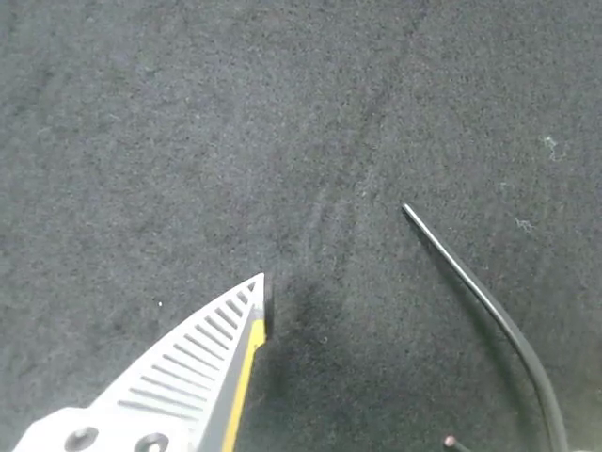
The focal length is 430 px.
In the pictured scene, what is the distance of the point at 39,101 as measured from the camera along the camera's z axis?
0.162 meters

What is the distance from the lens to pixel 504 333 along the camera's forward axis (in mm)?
153

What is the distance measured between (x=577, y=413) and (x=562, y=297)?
1.59 inches

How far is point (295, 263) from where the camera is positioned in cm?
15.3

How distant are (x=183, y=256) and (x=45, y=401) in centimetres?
6.0

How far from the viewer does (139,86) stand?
0.554 feet

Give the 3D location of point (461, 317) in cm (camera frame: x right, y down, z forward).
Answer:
(6.1, 3.4, 15.3)

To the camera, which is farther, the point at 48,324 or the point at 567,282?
the point at 567,282

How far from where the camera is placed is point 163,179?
0.158 m

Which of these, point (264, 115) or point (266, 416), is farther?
point (264, 115)

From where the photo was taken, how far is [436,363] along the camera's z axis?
0.483 ft

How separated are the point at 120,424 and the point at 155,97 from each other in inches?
5.09

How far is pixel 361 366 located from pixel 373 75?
117 mm

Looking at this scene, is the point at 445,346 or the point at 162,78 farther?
the point at 162,78

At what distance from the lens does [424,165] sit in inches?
6.70

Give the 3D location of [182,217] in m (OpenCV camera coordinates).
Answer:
(-0.039, -0.001, 0.154)

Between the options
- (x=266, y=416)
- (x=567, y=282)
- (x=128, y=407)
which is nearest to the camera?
(x=128, y=407)

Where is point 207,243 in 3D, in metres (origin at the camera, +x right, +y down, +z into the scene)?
(-0.030, 0.008, 0.152)

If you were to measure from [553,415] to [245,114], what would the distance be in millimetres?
154

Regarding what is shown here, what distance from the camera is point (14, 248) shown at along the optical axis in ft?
0.477

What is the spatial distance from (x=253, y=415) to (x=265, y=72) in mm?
129

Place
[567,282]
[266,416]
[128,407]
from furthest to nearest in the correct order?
1. [567,282]
2. [266,416]
3. [128,407]

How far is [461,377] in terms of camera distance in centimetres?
14.7
